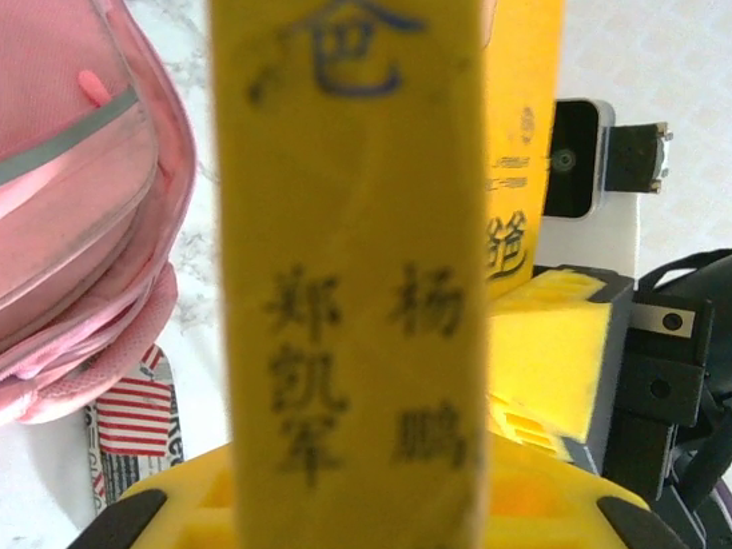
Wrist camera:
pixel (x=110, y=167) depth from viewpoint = 30.7 centimetres
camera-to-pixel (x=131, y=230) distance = 35.3 centimetres
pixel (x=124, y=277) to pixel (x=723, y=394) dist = 34.0 centimetres
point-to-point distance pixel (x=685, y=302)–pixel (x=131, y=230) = 32.3 centimetres
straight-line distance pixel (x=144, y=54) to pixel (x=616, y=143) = 33.6 centimetres
